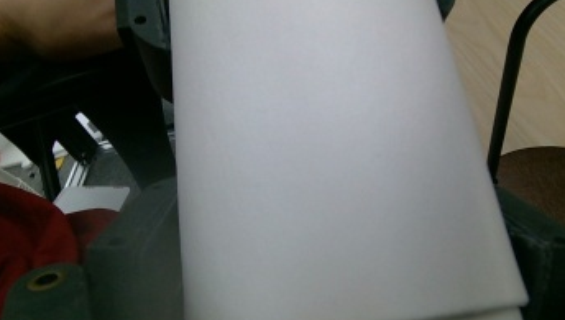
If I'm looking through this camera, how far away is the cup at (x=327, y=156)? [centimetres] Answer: 5.7 centimetres or so.
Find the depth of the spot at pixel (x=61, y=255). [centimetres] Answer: It's about 28.2 centimetres away.
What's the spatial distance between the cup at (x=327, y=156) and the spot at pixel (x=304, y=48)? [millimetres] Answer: Around 21 millimetres.
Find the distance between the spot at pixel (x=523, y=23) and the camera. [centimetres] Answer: Depth: 15.1 centimetres.
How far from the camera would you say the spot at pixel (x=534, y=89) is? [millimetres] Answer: The spot at pixel (x=534, y=89) sits about 284 millimetres away.
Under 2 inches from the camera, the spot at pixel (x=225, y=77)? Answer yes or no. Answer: no
